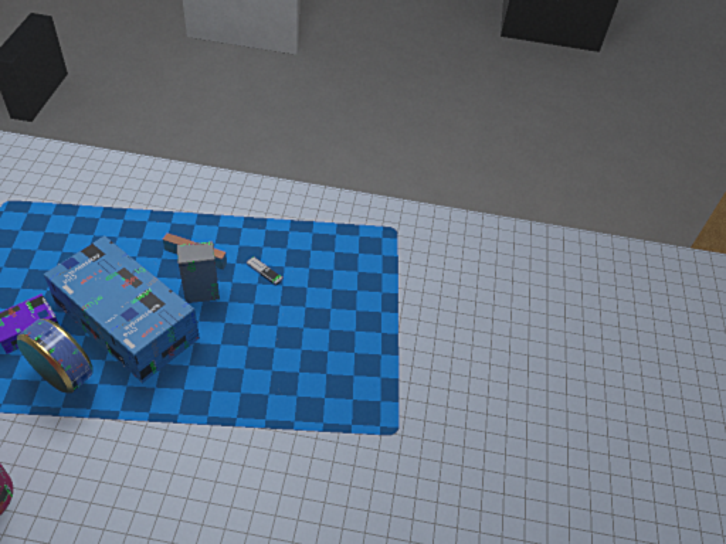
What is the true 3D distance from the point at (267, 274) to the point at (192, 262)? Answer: 12 cm
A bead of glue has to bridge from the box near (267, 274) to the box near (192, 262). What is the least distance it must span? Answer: 5 cm
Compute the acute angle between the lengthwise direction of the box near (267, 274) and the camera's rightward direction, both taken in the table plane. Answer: 39 deg
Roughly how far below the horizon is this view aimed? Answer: 50 deg
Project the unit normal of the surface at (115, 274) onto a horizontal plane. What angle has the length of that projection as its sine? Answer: 0 deg
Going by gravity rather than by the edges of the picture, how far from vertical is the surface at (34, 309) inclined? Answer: 90 deg
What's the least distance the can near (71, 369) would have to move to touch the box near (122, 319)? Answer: 3 cm
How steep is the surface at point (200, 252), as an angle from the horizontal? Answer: 1 deg
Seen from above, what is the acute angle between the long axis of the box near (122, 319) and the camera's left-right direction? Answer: 40 deg
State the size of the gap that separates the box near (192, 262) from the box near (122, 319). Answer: 2 cm
